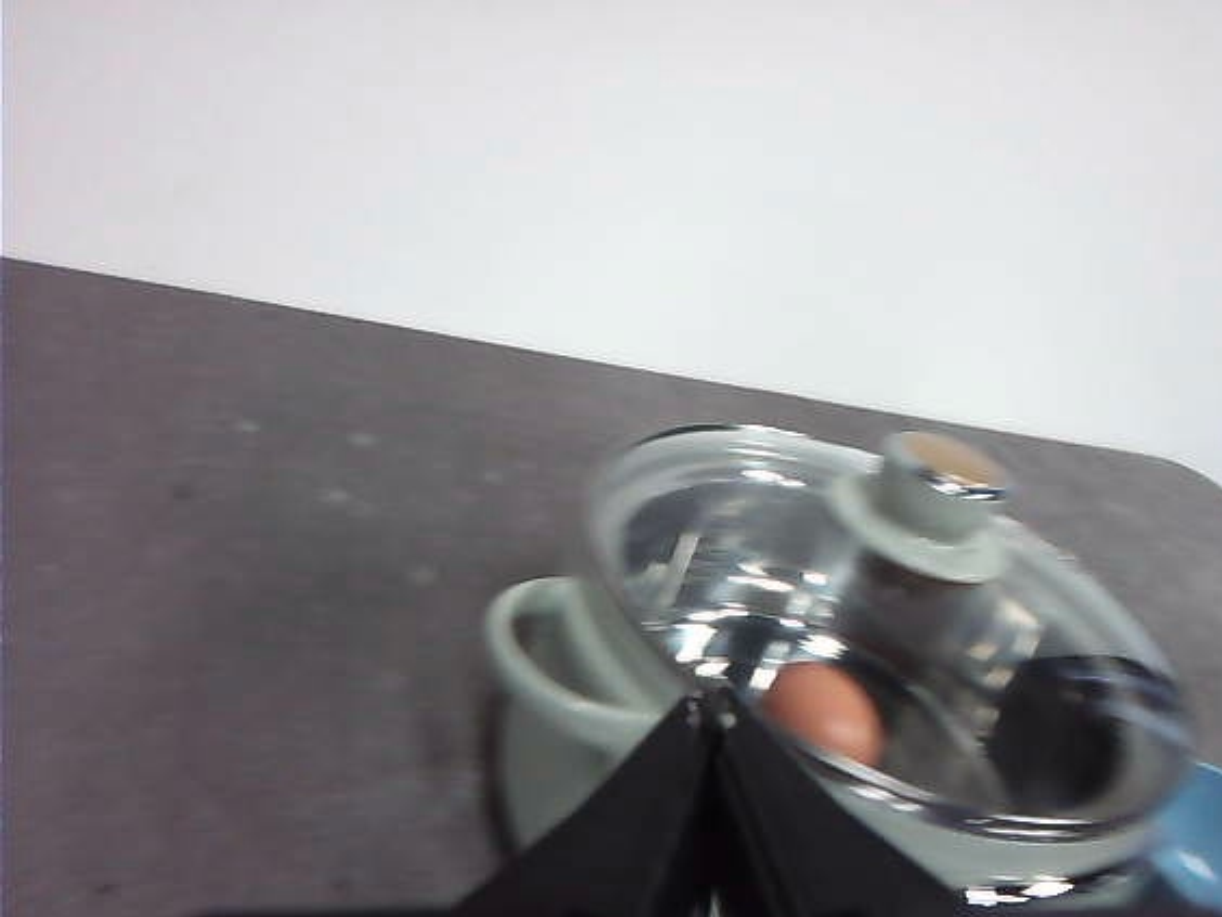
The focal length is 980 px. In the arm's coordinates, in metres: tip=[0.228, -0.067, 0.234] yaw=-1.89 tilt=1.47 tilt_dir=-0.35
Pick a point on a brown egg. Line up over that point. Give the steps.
Brown egg: pixel (811, 699)
Where the gripper would land: below the image
Error right in the image ≈ 0.086 m
Error up in the image ≈ 0.208 m
Image right, in the arm's axes = (cos(yaw), sin(yaw)) = (cos(-1.89), sin(-1.89)) = (-0.314, -0.949)
Image up, in the arm's axes = (-sin(yaw), cos(yaw)) = (0.949, -0.314)
Move = error right × image right + error up × image up = 0.086 × (-0.314, -0.949) + 0.208 × (0.949, -0.314) = (0.170, -0.147) m
Target = tip + move = (0.228, -0.067) + (0.170, -0.147) = (0.398, -0.214) m
Distance to move = √(0.170² + (-0.147)²) = 0.225 m
Lined up before the move (within 0.02 m)? 0.225 ≥ 0.02, so no
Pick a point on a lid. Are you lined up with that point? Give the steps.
Lid: pixel (763, 551)
Where the gripper would land: below the image
Error right in the image ≈ 0.067 m
Error up in the image ≈ 0.300 m
Image right, in the arm's axes = (cos(yaw), sin(yaw)) = (cos(-1.89), sin(-1.89)) = (-0.314, -0.949)
Image up, in the arm's axes = (-sin(yaw), cos(yaw)) = (0.949, -0.314)
Move = error right × image right + error up × image up = 0.067 × (-0.314, -0.949) + 0.300 × (0.949, -0.314) = (0.264, -0.158) m
Target = tip + move = (0.228, -0.067) + (0.264, -0.158) = (0.492, -0.225) m
Distance to move = √(0.264² + (-0.158)²) = 0.308 m
Lined up (within 0.02 m)? 0.308 ≥ 0.02, so no
